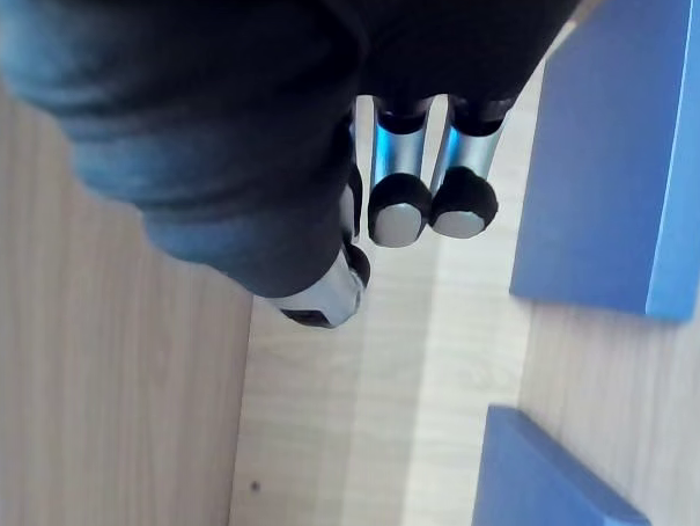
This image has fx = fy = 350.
Operator: between pixel x=16, y=276 and pixel x=260, y=337 which is further from camera
(A) pixel x=16, y=276
(B) pixel x=260, y=337
Robot: (B) pixel x=260, y=337
Operator: Give the depth of pixel x=281, y=364 relative to the camera.
(A) 0.22 m
(B) 0.41 m
Robot: (B) 0.41 m
Operator: Estimate the depth separation of pixel x=597, y=360 relative to pixel x=146, y=501.
(A) 0.07 m
(B) 0.03 m
(C) 0.02 m
Robot: (A) 0.07 m
